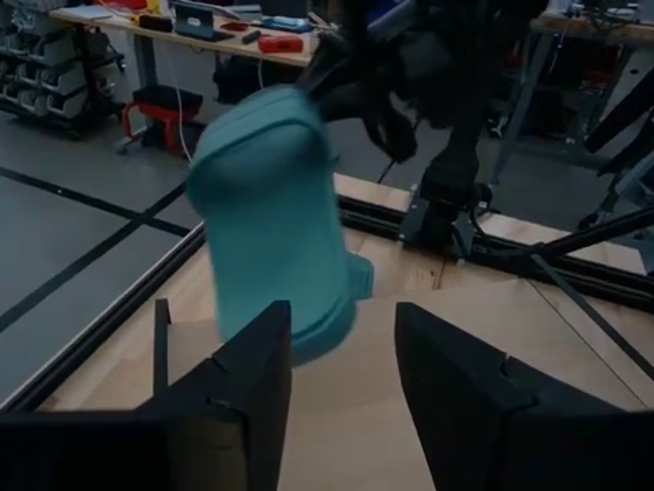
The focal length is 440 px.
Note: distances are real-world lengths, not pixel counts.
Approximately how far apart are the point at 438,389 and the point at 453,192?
68.5 centimetres

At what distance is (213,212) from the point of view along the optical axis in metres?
0.305

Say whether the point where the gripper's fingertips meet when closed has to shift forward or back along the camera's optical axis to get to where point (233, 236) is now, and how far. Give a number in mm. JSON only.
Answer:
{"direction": "forward", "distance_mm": 190}

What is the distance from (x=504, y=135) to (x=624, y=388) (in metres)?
2.862

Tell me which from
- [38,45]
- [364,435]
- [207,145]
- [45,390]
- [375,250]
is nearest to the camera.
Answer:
[207,145]

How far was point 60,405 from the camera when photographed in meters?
0.491

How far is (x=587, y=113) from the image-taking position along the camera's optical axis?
10.410 feet

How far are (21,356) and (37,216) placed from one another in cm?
99.4

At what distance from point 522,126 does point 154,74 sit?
103.11 inches

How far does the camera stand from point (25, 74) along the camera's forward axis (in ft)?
9.444

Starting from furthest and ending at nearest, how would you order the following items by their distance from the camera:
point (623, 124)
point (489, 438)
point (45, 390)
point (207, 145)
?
point (623, 124) > point (45, 390) > point (207, 145) > point (489, 438)

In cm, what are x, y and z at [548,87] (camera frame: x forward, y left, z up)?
(310.1, -151.6, 108.1)

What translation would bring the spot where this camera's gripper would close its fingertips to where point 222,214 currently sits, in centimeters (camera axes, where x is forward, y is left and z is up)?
(19.5, 7.7, 4.1)

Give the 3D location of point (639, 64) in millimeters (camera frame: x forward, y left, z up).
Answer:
(2443, -1673, 968)

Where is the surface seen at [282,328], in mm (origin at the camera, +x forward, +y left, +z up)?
(89, 9, -17)

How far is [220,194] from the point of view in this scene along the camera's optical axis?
0.983ft

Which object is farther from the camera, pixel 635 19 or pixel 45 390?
pixel 635 19

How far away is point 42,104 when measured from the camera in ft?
9.582

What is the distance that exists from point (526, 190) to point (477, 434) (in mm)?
3059

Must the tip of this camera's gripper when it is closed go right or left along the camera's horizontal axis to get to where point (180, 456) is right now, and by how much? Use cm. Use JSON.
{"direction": "left", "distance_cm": 1.7}

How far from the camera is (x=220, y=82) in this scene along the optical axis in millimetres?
2955

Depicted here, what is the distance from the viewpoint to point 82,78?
3008 millimetres

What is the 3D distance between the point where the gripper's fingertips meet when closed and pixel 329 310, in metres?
0.135

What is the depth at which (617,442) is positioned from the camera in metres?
0.042

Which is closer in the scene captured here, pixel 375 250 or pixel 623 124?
pixel 375 250

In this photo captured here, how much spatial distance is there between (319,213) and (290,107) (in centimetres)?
8.0
